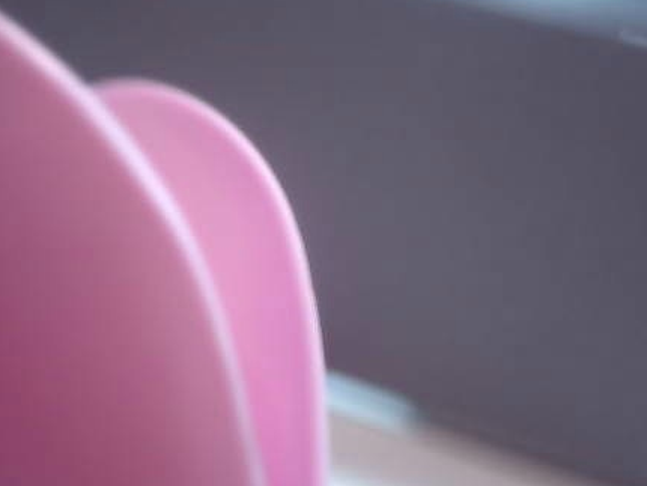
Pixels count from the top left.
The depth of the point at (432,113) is 50 centimeters.
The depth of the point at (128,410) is 8 centimeters.
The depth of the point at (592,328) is 54 centimeters.
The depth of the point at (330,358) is 59 centimeters.
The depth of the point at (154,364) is 8 centimeters.
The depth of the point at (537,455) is 60 centimeters.
